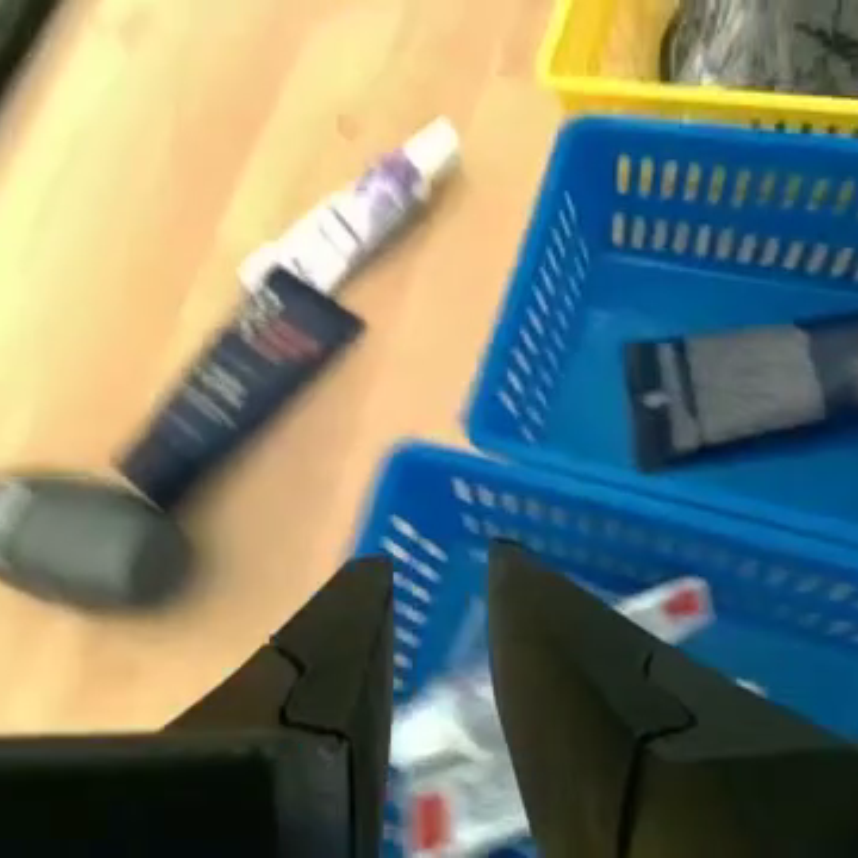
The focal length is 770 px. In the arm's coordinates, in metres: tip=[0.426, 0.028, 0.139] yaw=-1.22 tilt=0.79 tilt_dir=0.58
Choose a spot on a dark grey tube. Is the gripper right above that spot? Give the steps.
Dark grey tube: at (816, 377)
Where the gripper would land: (498, 680)
Error right in the image: about 0.099 m
Error up in the image: about 0.080 m
Image right, in the arm's axes = (cos(yaw), sin(yaw)) = (cos(-1.22), sin(-1.22)) = (0.344, -0.939)
Image up, in the arm's axes = (-sin(yaw), cos(yaw)) = (0.939, 0.344)
Move = error right * image right + error up * image up = 0.099 * (0.344, -0.939) + 0.080 * (0.939, 0.344) = (0.109, -0.065) m
Target = tip + move = (0.426, 0.028) + (0.109, -0.065) = (0.535, -0.037) m
Distance to move = sqrt(0.109^2 + (-0.065)^2) = 0.127 m
Lined up (within 0.02 m)? 0.127 >= 0.02, so no
